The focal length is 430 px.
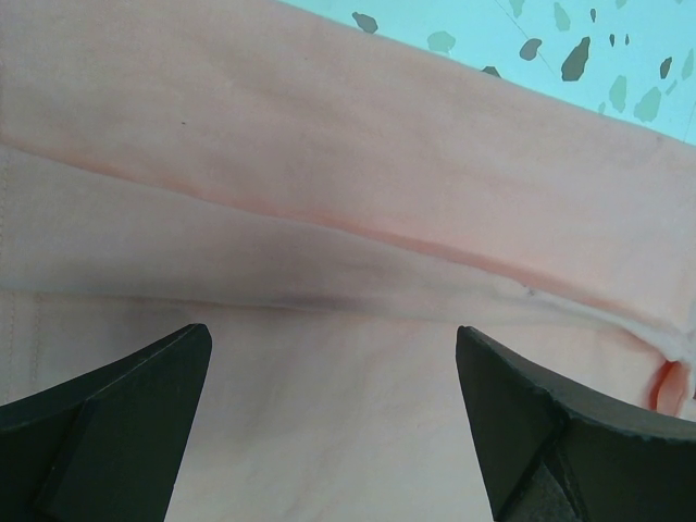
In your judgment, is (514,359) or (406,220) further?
(406,220)

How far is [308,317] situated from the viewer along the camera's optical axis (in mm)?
186

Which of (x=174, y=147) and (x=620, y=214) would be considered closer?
(x=174, y=147)

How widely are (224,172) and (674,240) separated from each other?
0.989 feet

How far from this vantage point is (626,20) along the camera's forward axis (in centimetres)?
22.2

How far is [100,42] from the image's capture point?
0.434 ft

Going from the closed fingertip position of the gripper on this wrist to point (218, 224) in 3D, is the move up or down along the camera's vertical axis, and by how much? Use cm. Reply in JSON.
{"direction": "up", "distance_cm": 4.0}

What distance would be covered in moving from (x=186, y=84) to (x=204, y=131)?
0.64 inches

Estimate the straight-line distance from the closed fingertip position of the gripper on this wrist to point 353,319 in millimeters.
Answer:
49

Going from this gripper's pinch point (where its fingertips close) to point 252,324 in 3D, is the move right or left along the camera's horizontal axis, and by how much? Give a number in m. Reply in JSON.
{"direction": "left", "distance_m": 0.034}

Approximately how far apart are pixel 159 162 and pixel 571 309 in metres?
0.241

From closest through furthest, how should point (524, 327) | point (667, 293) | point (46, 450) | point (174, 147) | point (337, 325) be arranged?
point (46, 450), point (174, 147), point (337, 325), point (524, 327), point (667, 293)

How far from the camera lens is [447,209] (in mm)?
204

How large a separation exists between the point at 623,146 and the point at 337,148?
180 millimetres

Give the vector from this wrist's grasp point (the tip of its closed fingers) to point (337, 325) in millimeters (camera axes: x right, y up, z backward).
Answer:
(0, -3, -46)

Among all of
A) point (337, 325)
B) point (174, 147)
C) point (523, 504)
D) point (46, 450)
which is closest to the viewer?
point (46, 450)

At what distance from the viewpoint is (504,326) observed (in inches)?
9.43

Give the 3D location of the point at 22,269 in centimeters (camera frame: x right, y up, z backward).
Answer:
(-11.0, -0.2, -13.8)

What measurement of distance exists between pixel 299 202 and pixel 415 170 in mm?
56

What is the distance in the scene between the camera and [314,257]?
181mm

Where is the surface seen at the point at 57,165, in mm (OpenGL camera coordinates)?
(-96, 32, -135)

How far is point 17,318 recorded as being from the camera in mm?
141

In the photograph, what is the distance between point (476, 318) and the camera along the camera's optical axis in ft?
0.751

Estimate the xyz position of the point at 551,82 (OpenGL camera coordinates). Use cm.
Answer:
(9.9, 9.2, -21.1)

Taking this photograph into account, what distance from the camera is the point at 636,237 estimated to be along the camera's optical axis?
271mm

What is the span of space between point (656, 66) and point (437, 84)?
0.494ft

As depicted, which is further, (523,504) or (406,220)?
(406,220)
